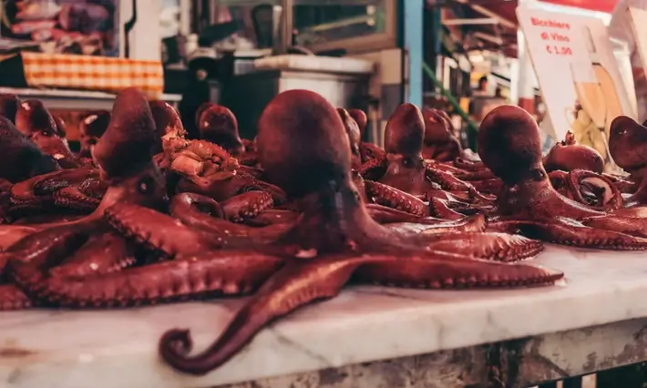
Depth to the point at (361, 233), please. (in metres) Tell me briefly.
Looks like 1.40 metres.
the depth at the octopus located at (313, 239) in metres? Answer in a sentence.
Its depth is about 1.39 metres.
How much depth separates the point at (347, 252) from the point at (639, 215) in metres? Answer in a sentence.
The point at (639, 215) is 0.27 metres farther back.
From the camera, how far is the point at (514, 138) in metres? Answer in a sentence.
It's 1.58 metres away.
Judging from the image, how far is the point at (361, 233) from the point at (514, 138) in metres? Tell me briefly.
0.31 metres
